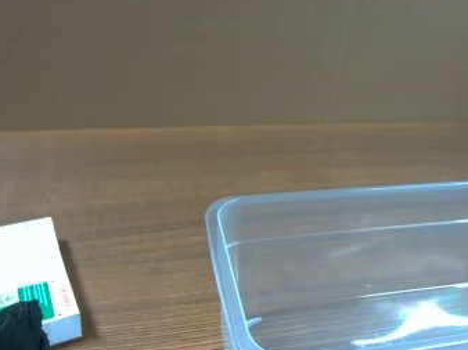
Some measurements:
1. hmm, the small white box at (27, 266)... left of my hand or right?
left
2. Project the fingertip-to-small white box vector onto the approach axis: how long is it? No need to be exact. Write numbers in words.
eighteen centimetres
